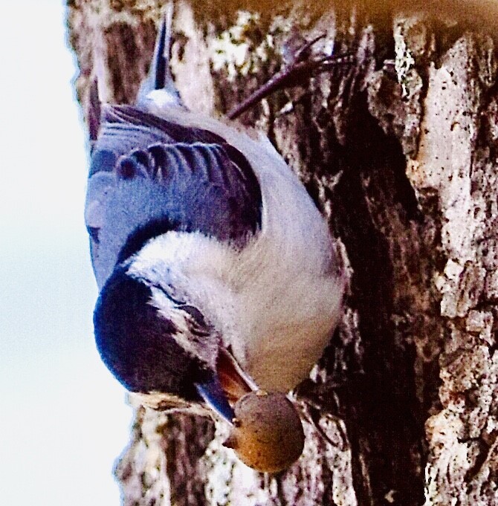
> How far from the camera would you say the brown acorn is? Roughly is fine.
Along the camera's viewing axis, the brown acorn is 11 inches out.
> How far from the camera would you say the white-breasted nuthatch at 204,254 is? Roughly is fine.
Along the camera's viewing axis, the white-breasted nuthatch at 204,254 is 12 inches out.
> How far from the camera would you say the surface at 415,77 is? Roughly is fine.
Along the camera's viewing axis, the surface at 415,77 is 12 inches out.
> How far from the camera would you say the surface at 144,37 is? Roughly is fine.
Along the camera's viewing axis, the surface at 144,37 is 15 inches out.
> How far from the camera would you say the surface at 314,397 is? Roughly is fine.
Along the camera's viewing axis, the surface at 314,397 is 13 inches out.
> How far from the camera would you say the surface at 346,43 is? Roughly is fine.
Along the camera's viewing axis, the surface at 346,43 is 12 inches out.
